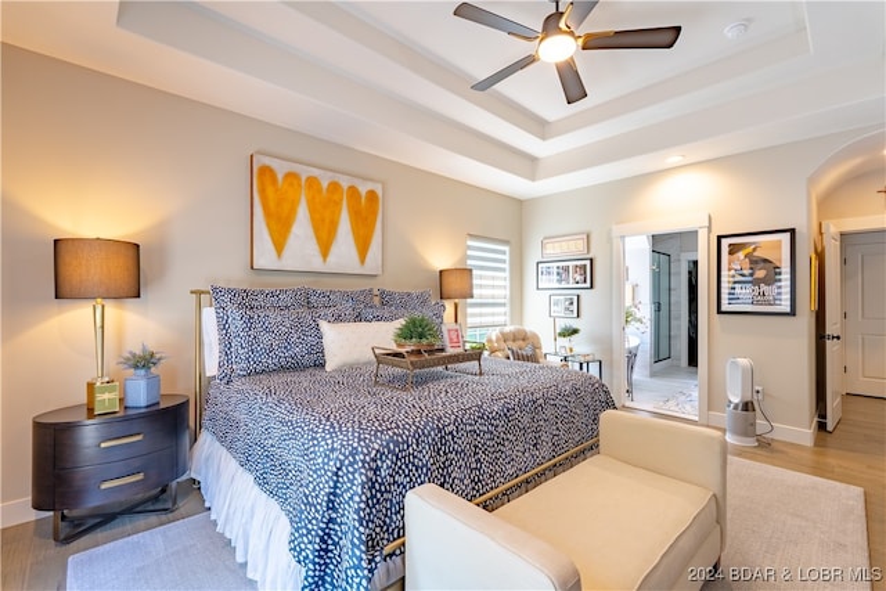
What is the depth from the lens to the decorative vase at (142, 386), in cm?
231.2
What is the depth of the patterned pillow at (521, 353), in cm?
431.6
